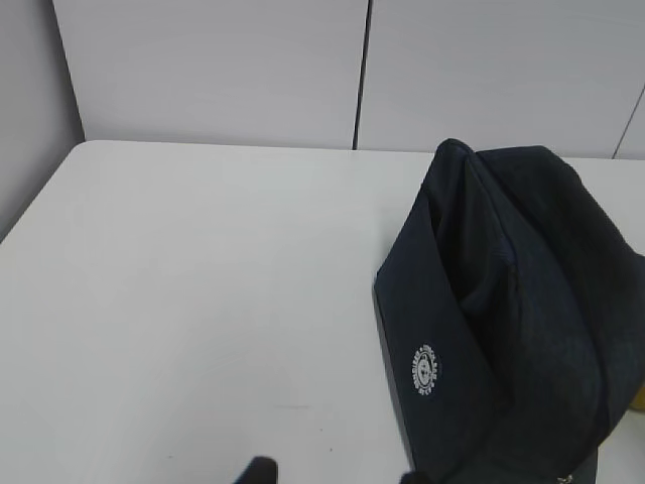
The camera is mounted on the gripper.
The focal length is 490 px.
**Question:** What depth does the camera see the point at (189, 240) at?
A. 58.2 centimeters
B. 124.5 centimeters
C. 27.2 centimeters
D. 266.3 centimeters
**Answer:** A.

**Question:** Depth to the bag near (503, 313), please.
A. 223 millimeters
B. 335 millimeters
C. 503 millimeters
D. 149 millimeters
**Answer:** B.

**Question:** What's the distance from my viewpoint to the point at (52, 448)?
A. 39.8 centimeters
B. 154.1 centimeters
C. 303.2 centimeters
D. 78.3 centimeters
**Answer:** A.

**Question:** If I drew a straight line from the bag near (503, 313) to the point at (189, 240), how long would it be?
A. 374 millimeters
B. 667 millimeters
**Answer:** A.

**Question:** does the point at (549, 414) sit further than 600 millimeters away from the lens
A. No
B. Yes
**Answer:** A.

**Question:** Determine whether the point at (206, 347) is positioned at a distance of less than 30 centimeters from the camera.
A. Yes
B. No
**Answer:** B.

